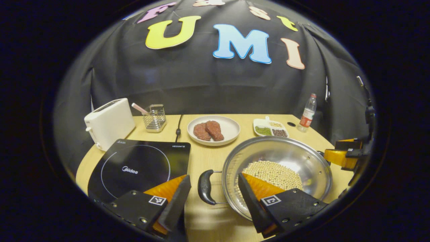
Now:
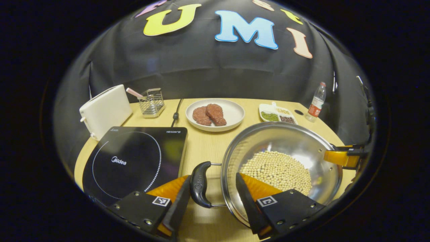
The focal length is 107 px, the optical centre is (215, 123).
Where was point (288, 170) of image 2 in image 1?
[279, 176]
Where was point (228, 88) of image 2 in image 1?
[225, 104]
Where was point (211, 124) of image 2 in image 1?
[211, 139]
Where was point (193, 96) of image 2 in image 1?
[193, 111]
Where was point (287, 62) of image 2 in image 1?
[280, 76]
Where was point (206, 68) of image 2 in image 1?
[204, 85]
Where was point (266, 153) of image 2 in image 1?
[259, 162]
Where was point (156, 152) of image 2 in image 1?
[164, 163]
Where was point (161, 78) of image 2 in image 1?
[163, 93]
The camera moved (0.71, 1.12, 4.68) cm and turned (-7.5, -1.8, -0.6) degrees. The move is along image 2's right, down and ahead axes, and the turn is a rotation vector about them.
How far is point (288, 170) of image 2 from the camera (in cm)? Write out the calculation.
Same point in image 1: (279, 176)
Lens distortion: too large to triangulate
Estimated depth ~ 18.2 cm
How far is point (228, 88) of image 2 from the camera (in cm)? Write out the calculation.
Same point in image 1: (225, 104)
Lens distortion: too large to triangulate
Estimated depth ~ 59.7 cm
